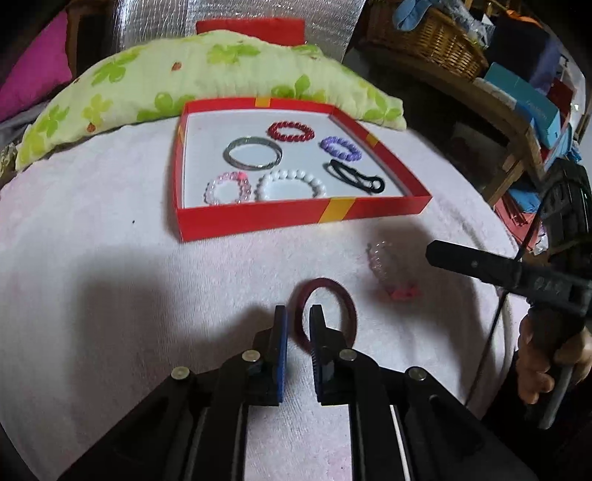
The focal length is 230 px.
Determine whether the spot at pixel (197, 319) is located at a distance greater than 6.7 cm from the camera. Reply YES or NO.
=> YES.
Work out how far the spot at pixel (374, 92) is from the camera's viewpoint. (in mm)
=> 399 mm.
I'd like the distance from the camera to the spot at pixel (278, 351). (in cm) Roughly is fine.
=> 8 cm.
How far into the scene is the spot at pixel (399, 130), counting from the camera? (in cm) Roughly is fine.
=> 49 cm.
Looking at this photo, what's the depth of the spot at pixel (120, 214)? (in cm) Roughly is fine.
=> 16 cm.
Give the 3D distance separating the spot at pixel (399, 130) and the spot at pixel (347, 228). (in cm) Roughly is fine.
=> 48 cm.
